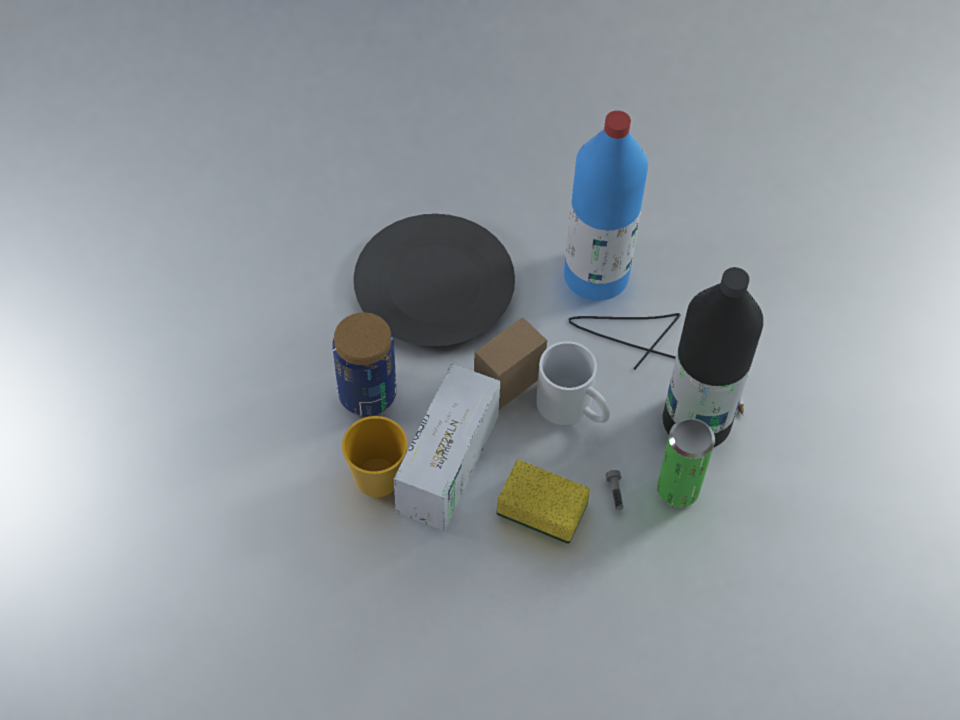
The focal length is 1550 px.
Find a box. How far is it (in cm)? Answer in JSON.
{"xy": [447, 447], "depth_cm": 182.9}
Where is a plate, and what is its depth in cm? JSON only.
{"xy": [435, 279], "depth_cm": 206.0}
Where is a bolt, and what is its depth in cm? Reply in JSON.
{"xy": [616, 491], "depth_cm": 188.6}
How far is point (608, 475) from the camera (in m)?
1.90
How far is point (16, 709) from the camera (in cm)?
174.2
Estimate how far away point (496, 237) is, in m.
2.08
